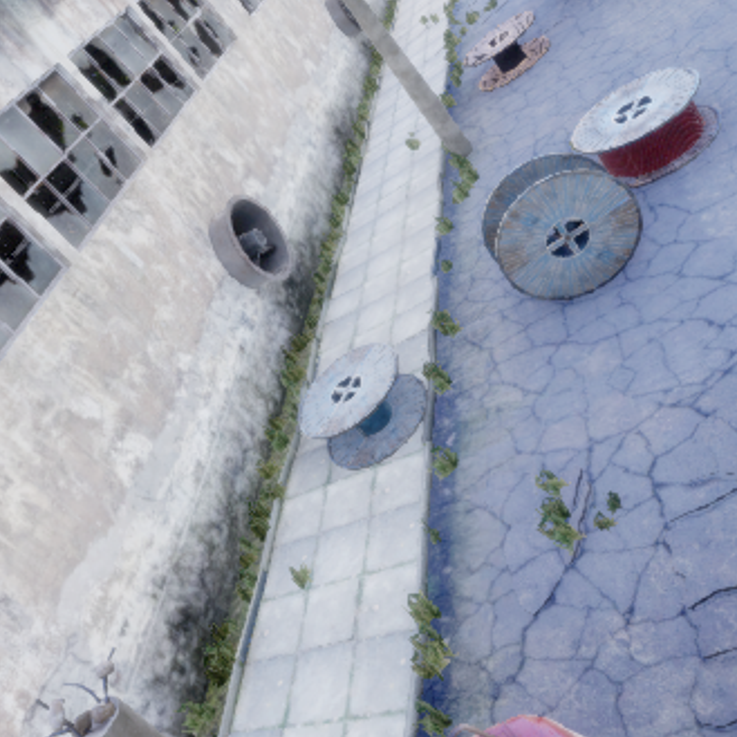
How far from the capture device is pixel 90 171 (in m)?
36.6

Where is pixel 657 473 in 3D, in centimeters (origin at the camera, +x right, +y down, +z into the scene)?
(318, 116, 900)

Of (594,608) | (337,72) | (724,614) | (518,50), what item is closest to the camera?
(724,614)

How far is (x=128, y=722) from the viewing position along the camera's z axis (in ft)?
13.8

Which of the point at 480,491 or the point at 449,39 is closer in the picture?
the point at 480,491

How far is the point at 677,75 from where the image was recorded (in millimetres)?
12928

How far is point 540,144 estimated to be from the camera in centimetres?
1627

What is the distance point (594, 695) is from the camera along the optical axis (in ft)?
25.3

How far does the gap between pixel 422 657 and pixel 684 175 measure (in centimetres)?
871

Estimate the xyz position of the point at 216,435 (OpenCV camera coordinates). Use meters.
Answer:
(-2.89, 1.23, 13.13)

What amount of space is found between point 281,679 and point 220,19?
1821cm

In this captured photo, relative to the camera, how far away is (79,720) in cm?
411

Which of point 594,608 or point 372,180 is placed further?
point 372,180

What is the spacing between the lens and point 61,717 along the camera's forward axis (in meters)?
4.00

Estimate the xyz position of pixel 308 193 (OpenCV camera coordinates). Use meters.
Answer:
(-1.84, -5.07, 20.40)

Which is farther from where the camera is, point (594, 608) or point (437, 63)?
point (437, 63)

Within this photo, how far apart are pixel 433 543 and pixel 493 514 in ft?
2.96

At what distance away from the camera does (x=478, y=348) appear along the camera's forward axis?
12624 millimetres

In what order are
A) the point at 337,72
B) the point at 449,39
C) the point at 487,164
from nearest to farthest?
the point at 487,164, the point at 449,39, the point at 337,72

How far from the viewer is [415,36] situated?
2946cm

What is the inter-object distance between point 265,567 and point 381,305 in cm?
632

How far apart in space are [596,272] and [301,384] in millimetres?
6474

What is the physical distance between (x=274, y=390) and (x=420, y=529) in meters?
5.88
